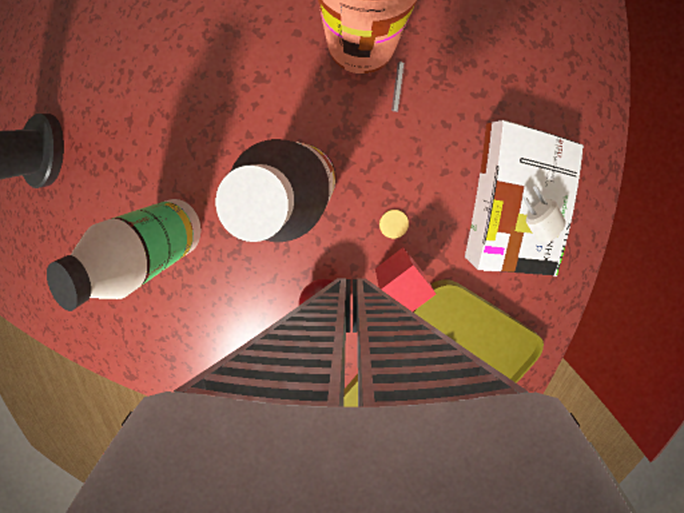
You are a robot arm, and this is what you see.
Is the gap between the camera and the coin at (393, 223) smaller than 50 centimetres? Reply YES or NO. YES
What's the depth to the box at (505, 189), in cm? 20.7 centimetres
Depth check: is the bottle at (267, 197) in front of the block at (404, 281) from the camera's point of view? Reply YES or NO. YES
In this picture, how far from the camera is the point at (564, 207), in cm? 21.0 centimetres
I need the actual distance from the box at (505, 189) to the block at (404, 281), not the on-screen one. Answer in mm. 105 millimetres
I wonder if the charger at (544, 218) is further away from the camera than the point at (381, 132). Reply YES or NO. NO
